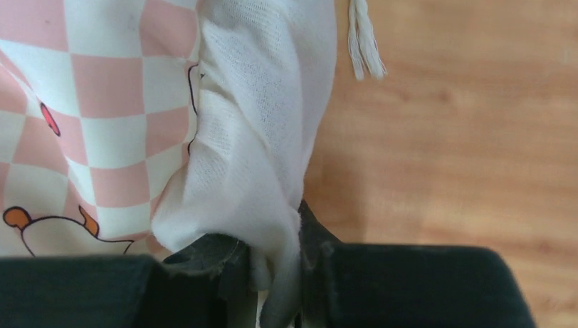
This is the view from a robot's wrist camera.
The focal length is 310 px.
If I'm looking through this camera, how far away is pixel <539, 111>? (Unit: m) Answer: Roughly 0.22 m from the viewpoint.
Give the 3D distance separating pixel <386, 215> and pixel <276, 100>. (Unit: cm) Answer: The distance is about 17 cm.
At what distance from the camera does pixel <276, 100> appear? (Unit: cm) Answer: About 12 cm.
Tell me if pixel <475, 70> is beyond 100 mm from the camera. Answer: Yes.
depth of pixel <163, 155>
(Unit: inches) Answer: It's roughly 6 in from the lens.
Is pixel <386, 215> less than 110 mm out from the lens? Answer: No.
